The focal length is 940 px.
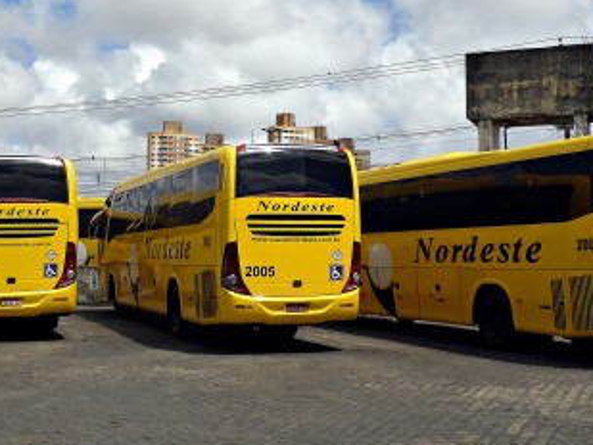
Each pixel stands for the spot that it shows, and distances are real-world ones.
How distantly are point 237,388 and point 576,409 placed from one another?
3.65m

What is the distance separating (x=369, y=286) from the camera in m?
20.0

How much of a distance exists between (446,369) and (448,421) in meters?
4.09

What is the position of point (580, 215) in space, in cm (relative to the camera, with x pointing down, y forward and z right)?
(-11, 1424, 411)

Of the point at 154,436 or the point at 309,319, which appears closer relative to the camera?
the point at 154,436

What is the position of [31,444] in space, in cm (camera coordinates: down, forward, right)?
(183, 771, -218)

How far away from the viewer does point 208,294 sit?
607 inches

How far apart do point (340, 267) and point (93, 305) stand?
15.1 m

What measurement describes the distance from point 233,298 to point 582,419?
6552mm

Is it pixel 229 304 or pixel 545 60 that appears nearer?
pixel 229 304

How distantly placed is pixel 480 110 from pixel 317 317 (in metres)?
29.5

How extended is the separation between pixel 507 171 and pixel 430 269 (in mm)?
2768

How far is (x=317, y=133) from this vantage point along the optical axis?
56839 mm

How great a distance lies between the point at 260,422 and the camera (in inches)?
346

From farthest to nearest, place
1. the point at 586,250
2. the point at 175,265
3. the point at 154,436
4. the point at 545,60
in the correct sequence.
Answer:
the point at 545,60, the point at 175,265, the point at 586,250, the point at 154,436

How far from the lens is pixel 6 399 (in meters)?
9.87

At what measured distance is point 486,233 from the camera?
16145mm

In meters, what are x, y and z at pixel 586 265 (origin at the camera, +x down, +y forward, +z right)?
(0.60, 14.12, 4.14)

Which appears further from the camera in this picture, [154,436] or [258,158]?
[258,158]

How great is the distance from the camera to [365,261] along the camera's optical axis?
20119 millimetres

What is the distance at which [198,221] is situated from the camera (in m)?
16.0

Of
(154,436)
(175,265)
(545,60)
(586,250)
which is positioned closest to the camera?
(154,436)

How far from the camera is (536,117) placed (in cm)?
4235
